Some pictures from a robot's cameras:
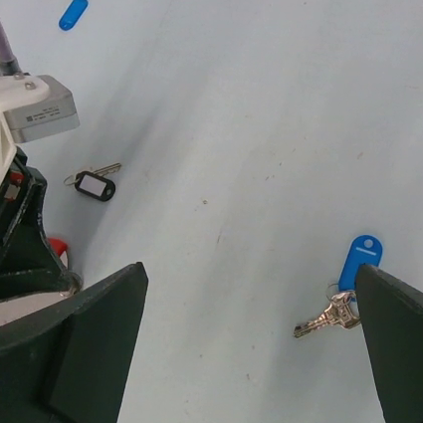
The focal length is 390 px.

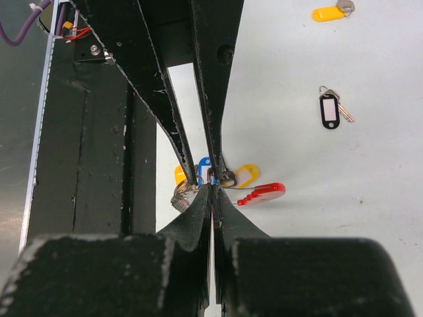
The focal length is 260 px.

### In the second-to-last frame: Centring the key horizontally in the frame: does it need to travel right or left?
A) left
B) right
A) left

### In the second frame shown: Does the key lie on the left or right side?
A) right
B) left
A) right

